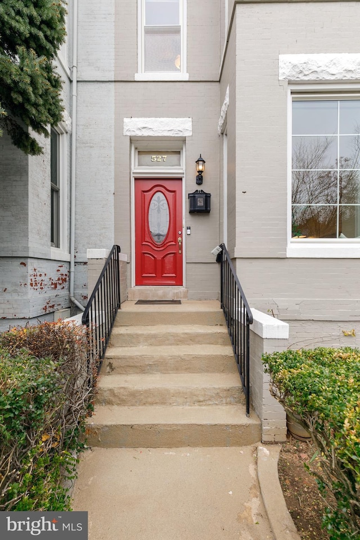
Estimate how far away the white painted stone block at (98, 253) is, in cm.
402.0
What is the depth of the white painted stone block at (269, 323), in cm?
277.5
